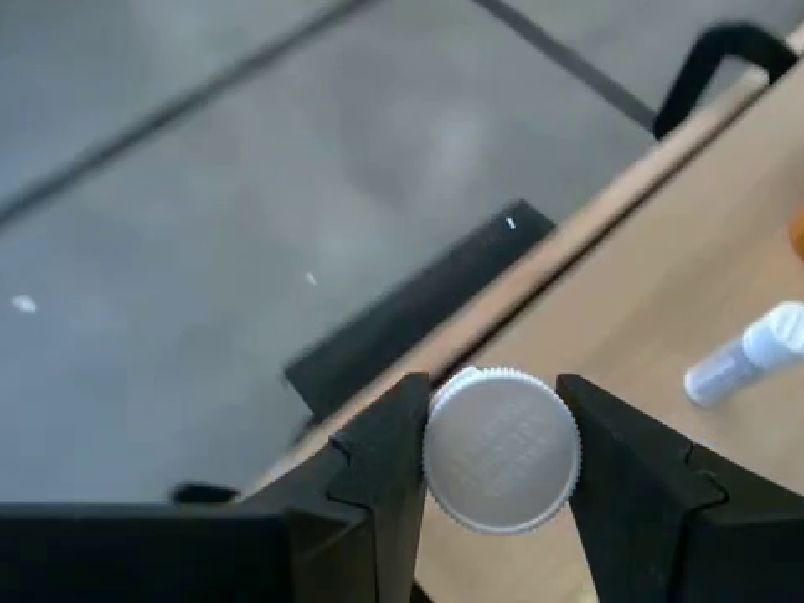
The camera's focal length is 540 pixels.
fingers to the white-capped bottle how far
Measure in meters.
0.023 m
